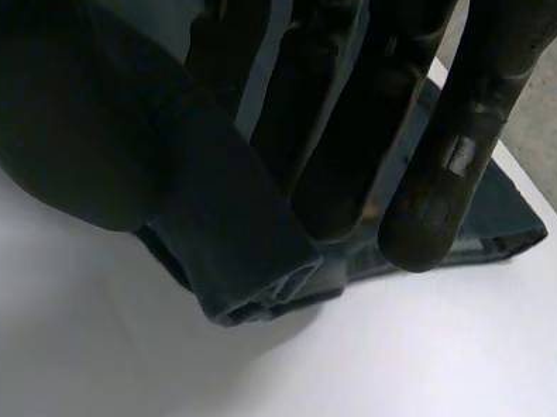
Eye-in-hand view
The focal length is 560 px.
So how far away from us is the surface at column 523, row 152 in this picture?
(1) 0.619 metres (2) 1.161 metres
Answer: 1
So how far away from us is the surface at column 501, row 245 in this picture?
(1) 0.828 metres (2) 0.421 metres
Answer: 2
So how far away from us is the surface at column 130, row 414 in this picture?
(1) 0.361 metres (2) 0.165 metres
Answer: 2
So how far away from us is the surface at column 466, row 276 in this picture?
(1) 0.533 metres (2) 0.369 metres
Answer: 2
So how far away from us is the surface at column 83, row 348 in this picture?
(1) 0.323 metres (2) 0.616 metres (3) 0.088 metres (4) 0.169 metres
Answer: 4
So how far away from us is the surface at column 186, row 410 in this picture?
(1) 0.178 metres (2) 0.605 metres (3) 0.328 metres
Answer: 1
